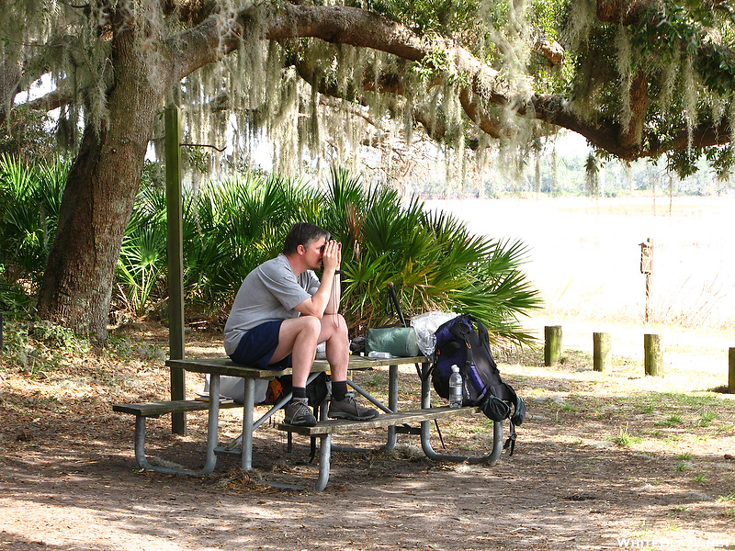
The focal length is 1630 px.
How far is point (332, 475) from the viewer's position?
984 centimetres

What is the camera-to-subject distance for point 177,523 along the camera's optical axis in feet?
23.6

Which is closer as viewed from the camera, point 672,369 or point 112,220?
point 112,220

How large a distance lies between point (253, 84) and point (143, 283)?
4609 millimetres

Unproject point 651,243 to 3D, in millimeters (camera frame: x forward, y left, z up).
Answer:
(30125, -5262, 587)

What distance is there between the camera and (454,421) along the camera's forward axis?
13.9 metres

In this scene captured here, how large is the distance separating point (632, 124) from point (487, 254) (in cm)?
291

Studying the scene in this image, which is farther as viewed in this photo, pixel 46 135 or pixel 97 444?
pixel 46 135

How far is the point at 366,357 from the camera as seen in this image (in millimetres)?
10266

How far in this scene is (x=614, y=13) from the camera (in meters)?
17.6

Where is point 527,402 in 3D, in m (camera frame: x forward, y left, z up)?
(15.55, -1.53, -1.22)

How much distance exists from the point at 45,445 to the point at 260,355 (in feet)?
7.83

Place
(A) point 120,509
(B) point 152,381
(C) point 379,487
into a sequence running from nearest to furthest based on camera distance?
(A) point 120,509 < (C) point 379,487 < (B) point 152,381

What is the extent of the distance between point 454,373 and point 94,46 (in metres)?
7.02

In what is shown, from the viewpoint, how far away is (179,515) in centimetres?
751

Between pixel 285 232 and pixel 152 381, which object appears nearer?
pixel 152 381

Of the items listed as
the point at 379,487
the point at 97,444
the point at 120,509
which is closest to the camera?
the point at 120,509

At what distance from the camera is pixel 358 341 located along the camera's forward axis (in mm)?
10781

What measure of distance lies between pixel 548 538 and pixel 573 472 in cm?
310

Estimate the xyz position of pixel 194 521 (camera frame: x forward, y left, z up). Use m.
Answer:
(7.34, 0.78, -1.11)

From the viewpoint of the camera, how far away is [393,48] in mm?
19844

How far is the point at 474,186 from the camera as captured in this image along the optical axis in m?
44.3

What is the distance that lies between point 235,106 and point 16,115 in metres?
4.53
